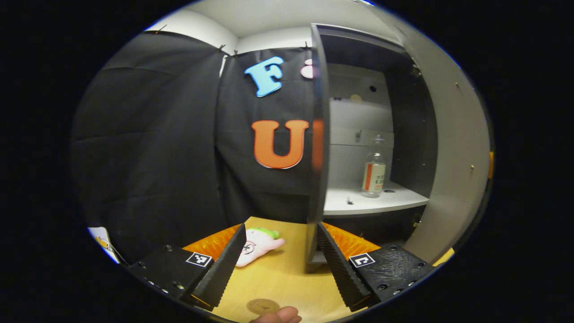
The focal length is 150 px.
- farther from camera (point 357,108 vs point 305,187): point 305,187
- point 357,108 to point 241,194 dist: 80.4 cm
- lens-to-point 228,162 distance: 79.3 cm
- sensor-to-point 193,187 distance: 65.5 cm
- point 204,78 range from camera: 63.6 cm
